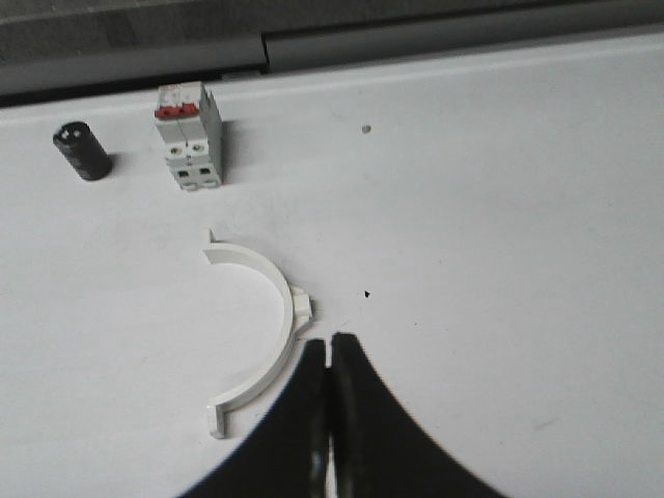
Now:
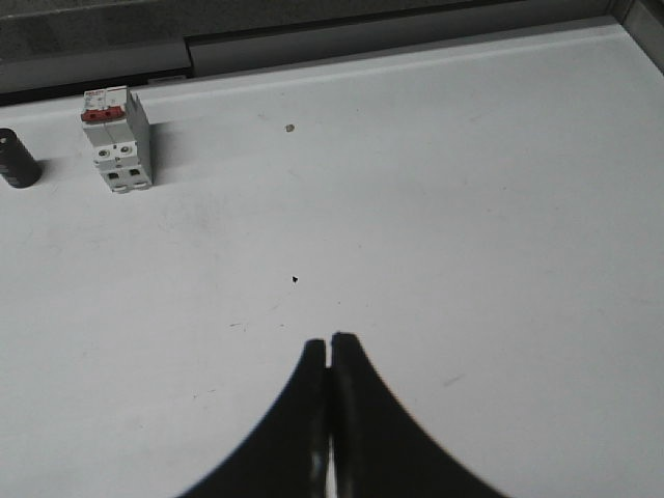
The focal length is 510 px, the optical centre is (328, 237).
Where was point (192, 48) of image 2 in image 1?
[268, 44]
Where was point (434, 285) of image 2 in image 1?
[524, 311]
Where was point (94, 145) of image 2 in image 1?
[166, 142]
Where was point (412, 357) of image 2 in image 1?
[497, 392]
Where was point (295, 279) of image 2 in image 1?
[367, 294]
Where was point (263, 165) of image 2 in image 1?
[336, 168]
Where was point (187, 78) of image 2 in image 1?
[261, 74]
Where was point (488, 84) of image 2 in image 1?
[588, 87]
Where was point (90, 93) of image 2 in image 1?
[165, 89]
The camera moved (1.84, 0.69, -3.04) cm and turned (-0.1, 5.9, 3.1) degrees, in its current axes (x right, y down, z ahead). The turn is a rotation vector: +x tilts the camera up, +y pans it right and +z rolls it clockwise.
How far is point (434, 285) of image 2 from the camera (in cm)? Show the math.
Match in image 1: (524, 311)
Lens distortion: small
Without the rotation = (524, 311) rotated by (0.1, -5.9, -3.1) degrees = (469, 299)
Shift in x = 469 - 434 = 35 px
Pixels from centre = 469 - 328 = 141 px
Depth = (focal length * move right - pixels from centre * move ahead) / shift = (510 * 1.84 - 141 * (-3.04)) / 35 = (938.4 - (-428.64)) / 35 = 1367.04 / 35 = 39.1 cm
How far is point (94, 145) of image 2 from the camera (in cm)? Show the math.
Match in image 1: (166, 142)
Lens distortion: small
Without the rotation = (166, 142) rotated by (0.1, -5.9, -3.1) degrees = (101, 148)
Shift in x = 101 - 94 = 7 px, too small to triangulate
Estimated depth: about 42.5 cm
